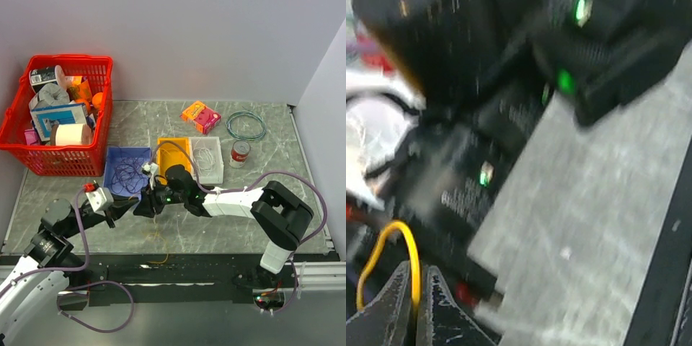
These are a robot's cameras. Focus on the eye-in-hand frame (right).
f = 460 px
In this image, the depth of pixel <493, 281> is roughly 23.1 cm.
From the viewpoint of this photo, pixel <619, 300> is 41.5 cm away.
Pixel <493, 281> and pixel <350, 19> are 66.8 cm apart.
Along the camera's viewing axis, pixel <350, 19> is 75.9 cm out.
